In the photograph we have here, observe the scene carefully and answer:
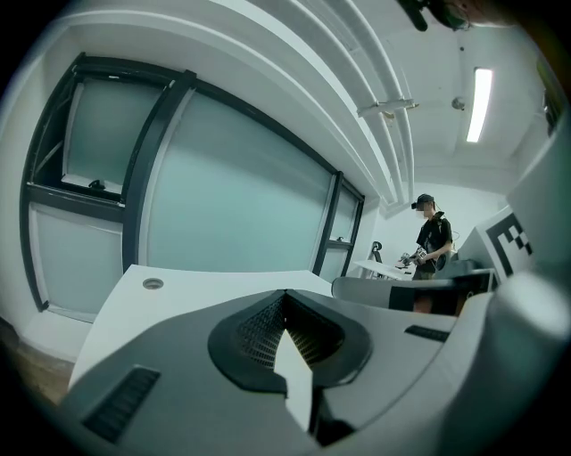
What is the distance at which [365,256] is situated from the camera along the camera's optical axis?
1.955 m

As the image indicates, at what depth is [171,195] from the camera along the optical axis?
0.606 metres

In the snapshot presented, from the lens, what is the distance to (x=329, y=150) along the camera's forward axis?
43.30 inches

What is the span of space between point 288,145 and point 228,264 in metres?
1.060

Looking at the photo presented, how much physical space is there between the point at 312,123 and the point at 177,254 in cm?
123.6

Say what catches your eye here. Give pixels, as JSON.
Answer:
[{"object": "grommet", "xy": [153, 283]}, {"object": "person", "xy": [434, 238]}]

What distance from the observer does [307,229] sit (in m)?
1.385

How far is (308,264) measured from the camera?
1.524m

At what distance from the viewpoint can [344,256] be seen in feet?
7.102

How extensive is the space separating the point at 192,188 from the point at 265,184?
1.653 feet

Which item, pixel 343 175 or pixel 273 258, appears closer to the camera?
pixel 273 258

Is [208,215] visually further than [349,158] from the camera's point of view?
No

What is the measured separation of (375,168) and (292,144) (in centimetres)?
115.7

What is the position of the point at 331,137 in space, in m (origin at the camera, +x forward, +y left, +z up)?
(0.906, -0.359, 0.697)

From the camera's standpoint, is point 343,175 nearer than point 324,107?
No

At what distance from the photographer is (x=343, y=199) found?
5.794 feet

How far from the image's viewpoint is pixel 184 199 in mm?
655

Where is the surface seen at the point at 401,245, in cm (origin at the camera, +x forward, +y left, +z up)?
(229.1, -244.3, -39.3)
